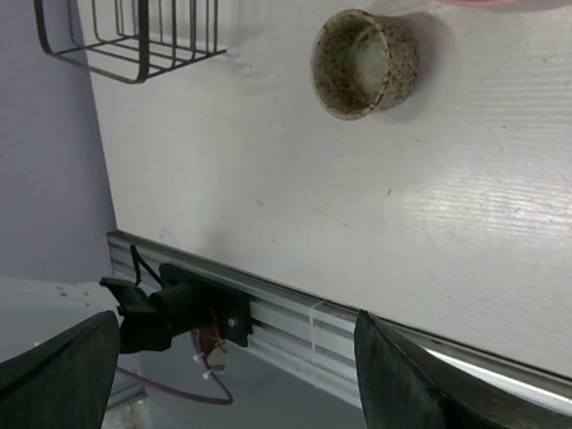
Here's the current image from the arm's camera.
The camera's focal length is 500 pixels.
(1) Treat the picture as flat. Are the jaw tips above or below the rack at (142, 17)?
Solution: Below
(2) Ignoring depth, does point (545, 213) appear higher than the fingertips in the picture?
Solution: Yes
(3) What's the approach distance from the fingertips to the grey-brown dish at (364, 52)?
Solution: 0.277 meters
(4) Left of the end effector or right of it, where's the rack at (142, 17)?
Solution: Left
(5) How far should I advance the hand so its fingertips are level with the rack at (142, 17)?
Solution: 0.332 meters
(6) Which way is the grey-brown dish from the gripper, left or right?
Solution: Right
